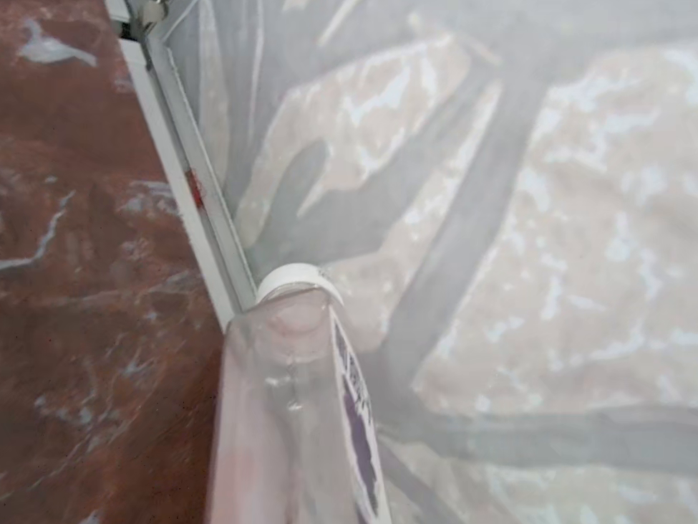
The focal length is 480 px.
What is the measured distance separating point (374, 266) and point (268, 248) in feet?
0.210

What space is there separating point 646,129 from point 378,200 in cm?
10.1

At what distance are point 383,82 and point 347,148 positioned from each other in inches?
1.17

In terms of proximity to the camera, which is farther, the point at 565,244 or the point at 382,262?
the point at 382,262

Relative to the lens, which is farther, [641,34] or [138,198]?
[138,198]

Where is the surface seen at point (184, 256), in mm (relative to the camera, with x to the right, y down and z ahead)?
(-59, -1, 177)

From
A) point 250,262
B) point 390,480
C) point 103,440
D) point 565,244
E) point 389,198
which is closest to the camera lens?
point 103,440

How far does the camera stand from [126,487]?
13.7 centimetres

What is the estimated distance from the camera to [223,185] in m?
0.265

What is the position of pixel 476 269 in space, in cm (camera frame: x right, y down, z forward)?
(5.0, 0.4, 19.0)

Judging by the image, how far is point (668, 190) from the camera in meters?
0.150

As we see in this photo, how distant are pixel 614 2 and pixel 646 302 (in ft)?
0.289

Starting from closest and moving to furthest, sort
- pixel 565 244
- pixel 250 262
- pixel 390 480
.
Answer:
pixel 565 244 → pixel 390 480 → pixel 250 262

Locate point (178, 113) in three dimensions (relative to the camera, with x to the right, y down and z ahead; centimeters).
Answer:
(-8.7, -7.0, 25.8)

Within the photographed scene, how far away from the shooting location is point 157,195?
178 mm

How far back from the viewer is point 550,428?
18.1cm

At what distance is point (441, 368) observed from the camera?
0.205 m

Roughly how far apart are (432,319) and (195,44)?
177 mm

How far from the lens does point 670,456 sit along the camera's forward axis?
15.9cm

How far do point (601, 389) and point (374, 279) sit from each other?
10.0 centimetres

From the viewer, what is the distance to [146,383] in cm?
15.1

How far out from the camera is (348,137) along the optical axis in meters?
0.215

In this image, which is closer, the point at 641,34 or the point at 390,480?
the point at 641,34
